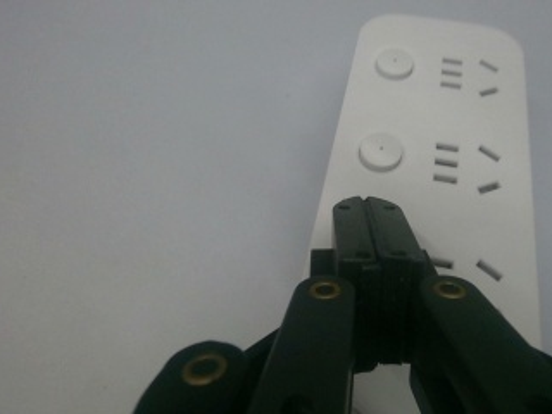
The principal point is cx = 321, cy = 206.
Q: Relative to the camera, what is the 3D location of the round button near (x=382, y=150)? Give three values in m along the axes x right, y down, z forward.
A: [0.020, -0.018, 0.124]
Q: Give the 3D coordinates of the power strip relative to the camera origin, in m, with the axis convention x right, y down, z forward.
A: [0.037, -0.021, 0.126]
